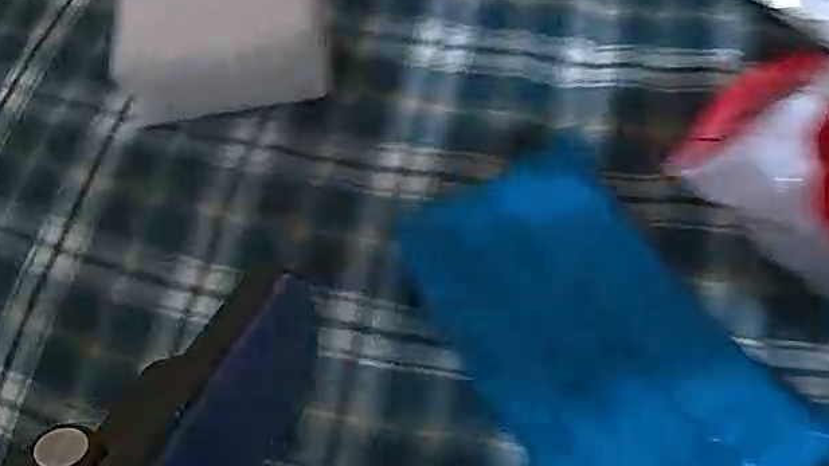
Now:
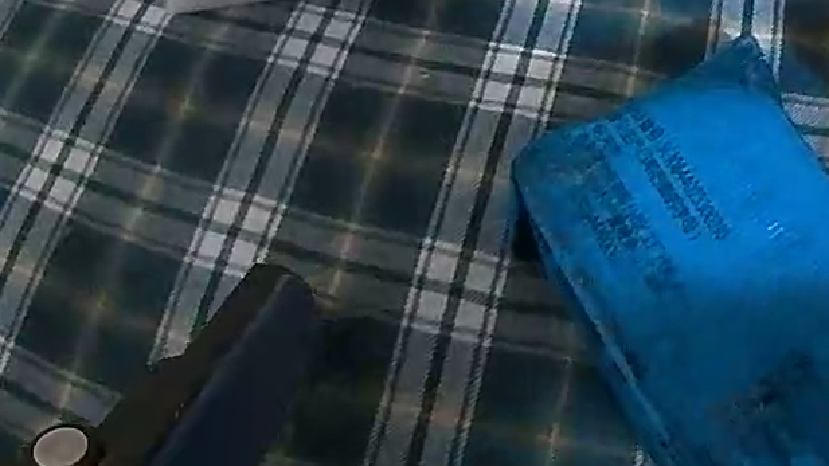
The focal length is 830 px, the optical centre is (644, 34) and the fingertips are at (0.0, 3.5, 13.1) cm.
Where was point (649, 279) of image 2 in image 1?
[506, 315]
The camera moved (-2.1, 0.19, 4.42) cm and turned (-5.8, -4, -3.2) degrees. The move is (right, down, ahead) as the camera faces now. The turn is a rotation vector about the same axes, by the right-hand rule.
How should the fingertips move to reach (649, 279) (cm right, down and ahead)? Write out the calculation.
In image 1: (506, 315)
Lens distortion: too large to triangulate
Depth by eye: about 10.3 cm
Right of the camera = (x - centre x) * depth / focal length = (649 - 644) * 10.3 / 830 = 0.1 cm
Down from the camera = (y - centre y) * depth / focal length = (279 - 34) * 10.3 / 830 = 3.0 cm
Offset = (right, down, depth) - fingertips = (0.1, 3.0, 10.3) - (0.0, 3.5, 13.1) = (0.1, -0.5, -2.8) cm
Between the fingers? maybe
